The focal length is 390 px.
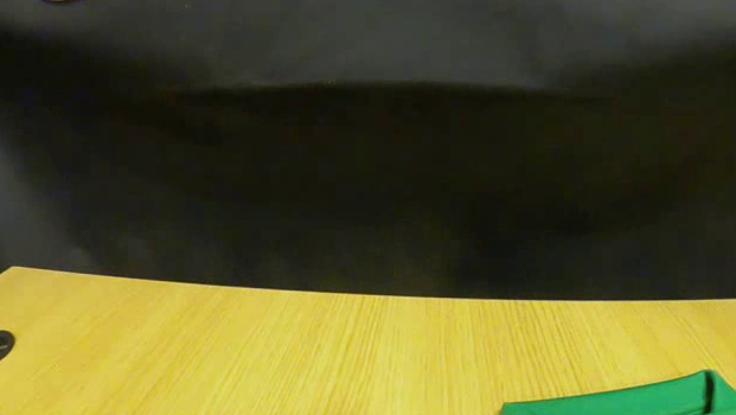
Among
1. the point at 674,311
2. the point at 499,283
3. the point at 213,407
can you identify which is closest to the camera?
the point at 213,407

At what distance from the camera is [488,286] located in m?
0.289

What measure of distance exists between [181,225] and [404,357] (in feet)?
0.838

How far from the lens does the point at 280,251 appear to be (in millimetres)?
317

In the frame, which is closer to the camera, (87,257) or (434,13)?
(434,13)

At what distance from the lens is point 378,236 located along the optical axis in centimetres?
29.4

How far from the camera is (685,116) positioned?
20.7cm

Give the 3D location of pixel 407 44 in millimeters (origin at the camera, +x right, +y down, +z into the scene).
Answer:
(23, -127, 237)

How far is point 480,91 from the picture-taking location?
240 millimetres

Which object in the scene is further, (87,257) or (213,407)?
(87,257)

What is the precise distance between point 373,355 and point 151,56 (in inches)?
12.75

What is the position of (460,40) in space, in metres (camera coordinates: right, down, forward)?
(0.058, -0.129, 0.229)

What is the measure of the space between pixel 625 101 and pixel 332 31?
8.39 inches

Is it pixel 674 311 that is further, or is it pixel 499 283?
pixel 499 283

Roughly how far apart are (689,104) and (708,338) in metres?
0.198

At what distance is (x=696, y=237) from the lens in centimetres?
23.8

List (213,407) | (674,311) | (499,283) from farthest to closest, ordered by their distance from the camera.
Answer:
(499,283) > (674,311) > (213,407)

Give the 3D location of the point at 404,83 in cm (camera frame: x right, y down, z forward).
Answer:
(2.3, -9.7, 24.8)

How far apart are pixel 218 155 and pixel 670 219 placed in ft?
1.240

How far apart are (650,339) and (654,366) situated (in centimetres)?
2.9

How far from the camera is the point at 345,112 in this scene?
26.4 cm

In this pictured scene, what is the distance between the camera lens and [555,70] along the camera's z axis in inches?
8.69

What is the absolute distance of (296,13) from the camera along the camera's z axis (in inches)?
9.55
